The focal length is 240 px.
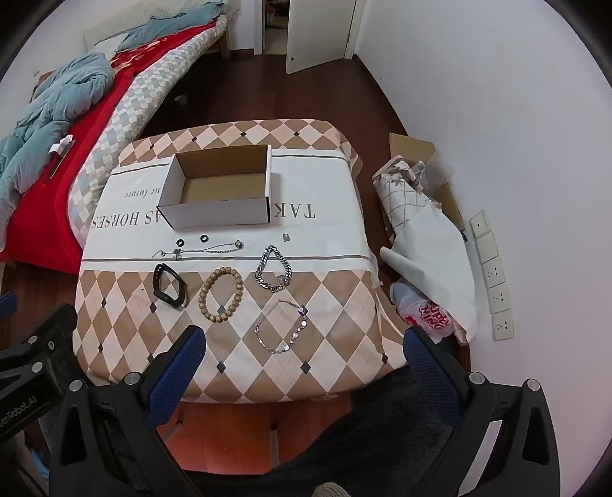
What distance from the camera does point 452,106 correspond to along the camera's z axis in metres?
0.69

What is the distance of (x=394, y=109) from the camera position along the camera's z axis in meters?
1.19

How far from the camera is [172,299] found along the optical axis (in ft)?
1.00

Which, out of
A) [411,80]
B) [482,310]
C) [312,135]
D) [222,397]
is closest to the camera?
[222,397]

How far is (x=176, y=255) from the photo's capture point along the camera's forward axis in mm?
357

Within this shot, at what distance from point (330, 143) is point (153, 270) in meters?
0.45

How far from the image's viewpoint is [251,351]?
1.034 ft

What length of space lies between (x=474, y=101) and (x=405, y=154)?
15.40 inches

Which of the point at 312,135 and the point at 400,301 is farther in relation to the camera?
the point at 400,301

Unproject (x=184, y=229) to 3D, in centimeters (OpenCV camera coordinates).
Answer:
(-21.2, -5.4, 37.5)

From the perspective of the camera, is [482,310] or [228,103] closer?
[482,310]

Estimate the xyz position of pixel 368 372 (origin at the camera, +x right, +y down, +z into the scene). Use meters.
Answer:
(0.095, 0.169, 0.315)

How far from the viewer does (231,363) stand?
305 millimetres

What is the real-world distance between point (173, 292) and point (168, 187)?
0.18 meters

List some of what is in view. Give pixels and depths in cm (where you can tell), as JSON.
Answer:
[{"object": "black smart band", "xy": [168, 287]}, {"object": "bed", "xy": [57, 114]}, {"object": "thin silver necklace", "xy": [211, 250]}, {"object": "cloth-covered table", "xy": [337, 306], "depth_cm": 34.9}, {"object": "wooden bead bracelet", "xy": [221, 292]}, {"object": "chunky silver chain bracelet", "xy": [274, 269]}]

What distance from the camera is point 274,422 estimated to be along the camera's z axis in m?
0.63

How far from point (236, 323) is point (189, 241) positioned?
16.4 centimetres

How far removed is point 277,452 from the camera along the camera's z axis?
0.47m
